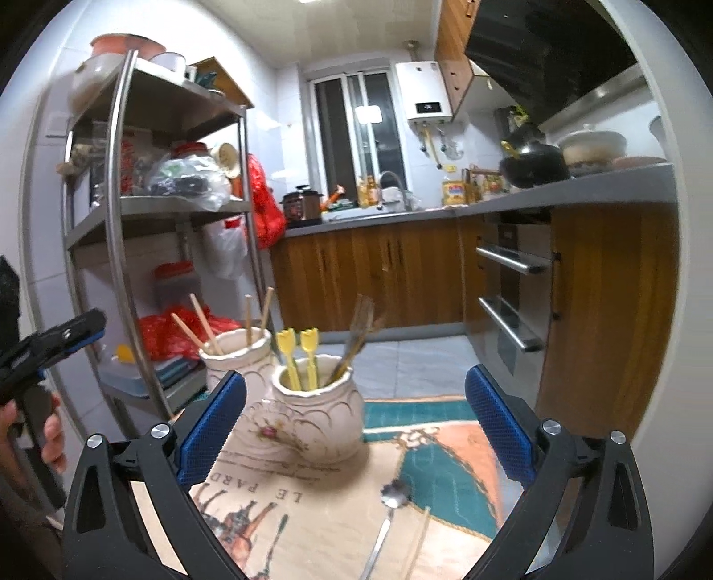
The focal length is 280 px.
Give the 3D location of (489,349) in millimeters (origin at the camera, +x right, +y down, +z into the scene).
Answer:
(583, 238, 1098)

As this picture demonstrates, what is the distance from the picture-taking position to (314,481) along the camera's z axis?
0.23 meters

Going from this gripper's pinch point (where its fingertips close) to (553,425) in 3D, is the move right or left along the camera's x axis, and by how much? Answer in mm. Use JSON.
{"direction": "right", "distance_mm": 57}

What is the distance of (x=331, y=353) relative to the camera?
1676mm

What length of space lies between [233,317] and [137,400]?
85.7 cm

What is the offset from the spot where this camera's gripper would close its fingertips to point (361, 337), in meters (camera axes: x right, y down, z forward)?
(0.003, 0.002, 0.122)

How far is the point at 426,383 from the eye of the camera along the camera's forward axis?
123.8cm

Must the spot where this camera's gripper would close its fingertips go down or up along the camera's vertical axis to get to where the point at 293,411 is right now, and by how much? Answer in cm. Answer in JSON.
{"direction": "down", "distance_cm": 7.0}

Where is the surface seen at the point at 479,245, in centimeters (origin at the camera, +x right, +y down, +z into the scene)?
(52.7, -21.2, 108.5)

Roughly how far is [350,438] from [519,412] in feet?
0.69

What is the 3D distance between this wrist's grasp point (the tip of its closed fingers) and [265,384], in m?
0.16

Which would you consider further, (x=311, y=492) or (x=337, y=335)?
(x=337, y=335)

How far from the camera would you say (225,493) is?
20.2 centimetres

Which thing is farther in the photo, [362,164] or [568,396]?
[362,164]

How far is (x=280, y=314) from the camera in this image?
1829 millimetres

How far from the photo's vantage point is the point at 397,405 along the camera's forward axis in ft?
1.09

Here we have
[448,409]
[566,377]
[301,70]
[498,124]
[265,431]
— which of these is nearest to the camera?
[265,431]

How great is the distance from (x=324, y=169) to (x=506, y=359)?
6.715ft

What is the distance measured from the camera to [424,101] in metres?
1.64

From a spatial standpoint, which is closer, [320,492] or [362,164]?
[320,492]

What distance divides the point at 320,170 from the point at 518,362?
2121 mm

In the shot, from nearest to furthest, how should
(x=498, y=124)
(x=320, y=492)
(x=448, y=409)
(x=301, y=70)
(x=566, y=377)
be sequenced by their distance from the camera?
(x=320, y=492), (x=448, y=409), (x=566, y=377), (x=498, y=124), (x=301, y=70)

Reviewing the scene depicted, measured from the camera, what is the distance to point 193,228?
38.86 inches

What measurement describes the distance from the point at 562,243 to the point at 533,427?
540 millimetres

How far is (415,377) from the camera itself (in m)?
1.30

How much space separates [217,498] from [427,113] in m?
2.24

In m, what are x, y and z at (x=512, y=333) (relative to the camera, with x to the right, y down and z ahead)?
(0.450, 0.109, 0.698)
